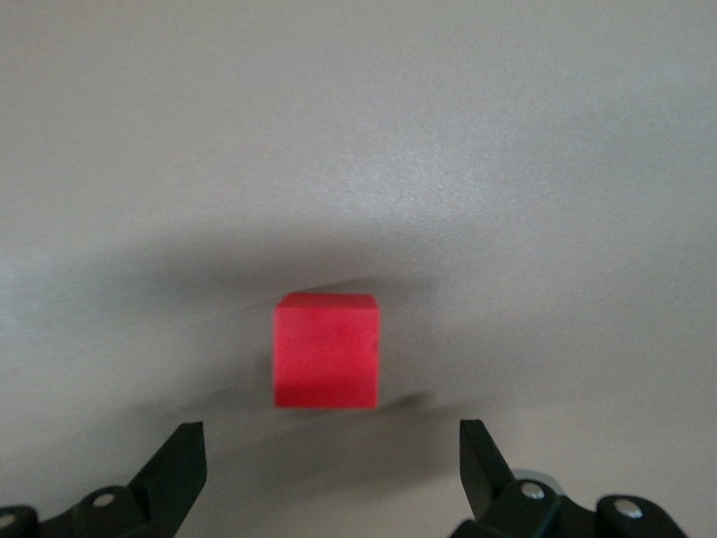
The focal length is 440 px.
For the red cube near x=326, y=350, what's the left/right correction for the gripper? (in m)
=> left 0.001
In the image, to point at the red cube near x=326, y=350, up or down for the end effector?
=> up
